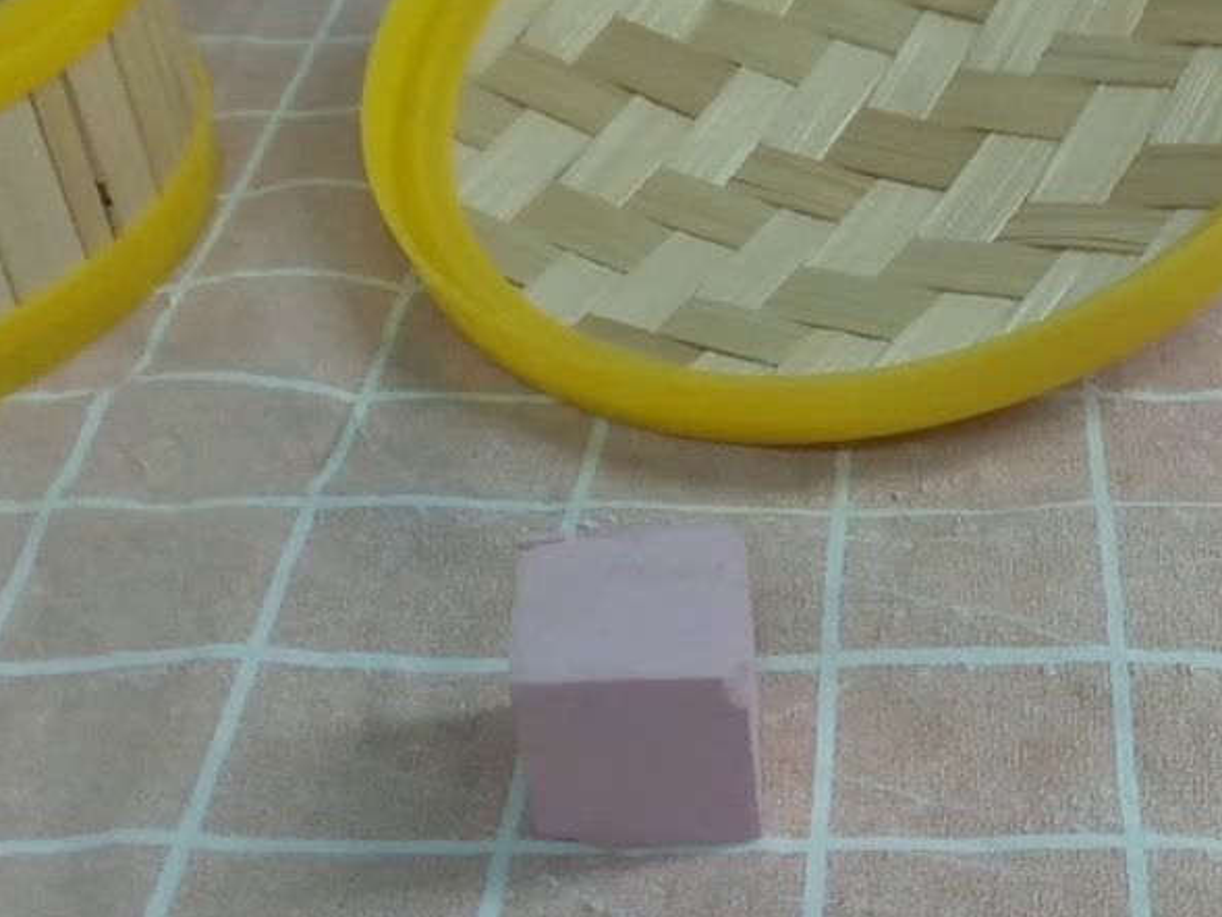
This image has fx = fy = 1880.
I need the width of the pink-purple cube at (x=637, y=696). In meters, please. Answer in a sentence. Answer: Edge to edge, the pink-purple cube at (x=637, y=696) spans 0.035 m.
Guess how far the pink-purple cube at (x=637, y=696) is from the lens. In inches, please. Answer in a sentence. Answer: From where the picture was taken, the pink-purple cube at (x=637, y=696) is about 10.6 in away.
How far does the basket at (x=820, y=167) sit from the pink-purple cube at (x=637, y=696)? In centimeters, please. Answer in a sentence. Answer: In the real scene, the pink-purple cube at (x=637, y=696) and the basket at (x=820, y=167) are separated by 19.0 cm, point to point.
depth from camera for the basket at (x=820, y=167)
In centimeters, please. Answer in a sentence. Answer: From the viewpoint of this photo, the basket at (x=820, y=167) is 41.7 cm away.
